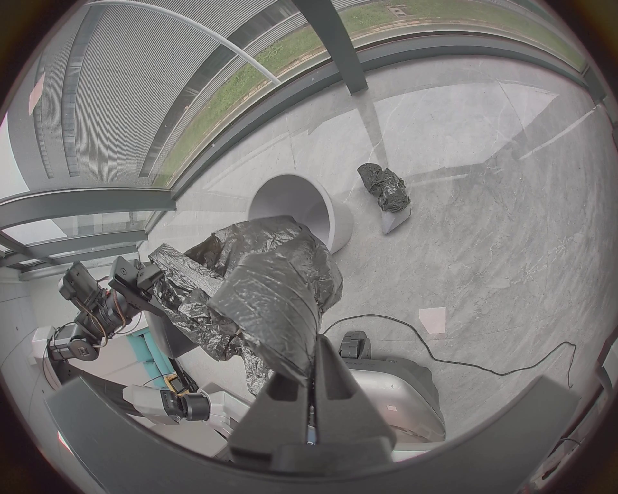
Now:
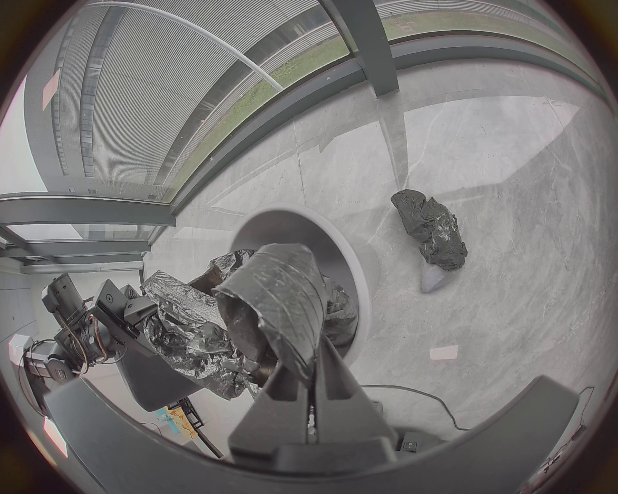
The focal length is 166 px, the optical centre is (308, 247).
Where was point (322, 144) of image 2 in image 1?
[308, 132]
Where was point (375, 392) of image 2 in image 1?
[359, 323]
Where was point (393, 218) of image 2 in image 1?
[360, 184]
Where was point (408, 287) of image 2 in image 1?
[374, 232]
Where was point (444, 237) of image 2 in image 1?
[390, 191]
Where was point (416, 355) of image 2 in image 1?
[385, 286]
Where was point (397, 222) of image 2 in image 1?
[363, 186]
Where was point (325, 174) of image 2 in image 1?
[311, 154]
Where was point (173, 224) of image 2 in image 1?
[174, 208]
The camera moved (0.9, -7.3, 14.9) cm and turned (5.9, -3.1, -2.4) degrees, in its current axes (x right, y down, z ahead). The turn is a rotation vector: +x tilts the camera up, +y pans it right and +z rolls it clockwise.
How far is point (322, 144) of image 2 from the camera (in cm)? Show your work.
Same point in image 1: (308, 132)
Lens distortion: too large to triangulate
Depth ≈ 41.3 cm
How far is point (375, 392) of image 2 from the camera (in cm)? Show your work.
Same point in image 1: (359, 323)
Lens distortion: too large to triangulate
Depth ≈ 34.6 cm
